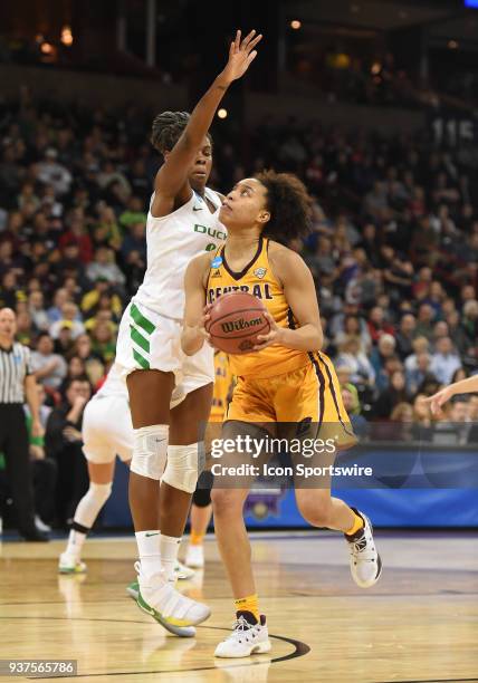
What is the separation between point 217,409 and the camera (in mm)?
9555

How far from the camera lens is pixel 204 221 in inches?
241

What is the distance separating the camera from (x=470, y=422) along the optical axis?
12141mm

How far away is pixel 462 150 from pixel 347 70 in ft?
9.20

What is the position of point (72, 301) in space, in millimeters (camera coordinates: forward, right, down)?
(14492, -1928, -458)

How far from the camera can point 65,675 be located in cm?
469

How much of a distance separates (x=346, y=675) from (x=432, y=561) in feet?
16.6

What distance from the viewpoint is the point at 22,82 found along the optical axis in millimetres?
20391

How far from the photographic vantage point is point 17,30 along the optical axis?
73.8ft

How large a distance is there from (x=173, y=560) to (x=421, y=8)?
20.3 m

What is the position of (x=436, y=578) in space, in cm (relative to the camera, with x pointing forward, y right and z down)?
(858, 135, 162)

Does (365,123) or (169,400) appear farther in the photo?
(365,123)

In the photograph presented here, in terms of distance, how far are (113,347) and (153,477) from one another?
7828 millimetres

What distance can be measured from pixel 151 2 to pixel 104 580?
55.2 ft

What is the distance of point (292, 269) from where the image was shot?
5.43 metres

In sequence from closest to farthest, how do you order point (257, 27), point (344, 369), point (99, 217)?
point (344, 369) → point (99, 217) → point (257, 27)

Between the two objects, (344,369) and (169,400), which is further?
(344,369)

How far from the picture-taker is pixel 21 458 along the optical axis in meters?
11.3

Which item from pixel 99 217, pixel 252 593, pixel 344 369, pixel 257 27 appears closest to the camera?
pixel 252 593

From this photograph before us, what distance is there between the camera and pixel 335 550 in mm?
10703

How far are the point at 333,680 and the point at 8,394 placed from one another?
23.4ft

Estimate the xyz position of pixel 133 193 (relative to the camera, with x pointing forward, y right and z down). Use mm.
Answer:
(18453, -1552, -2176)

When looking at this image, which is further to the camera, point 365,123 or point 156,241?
point 365,123
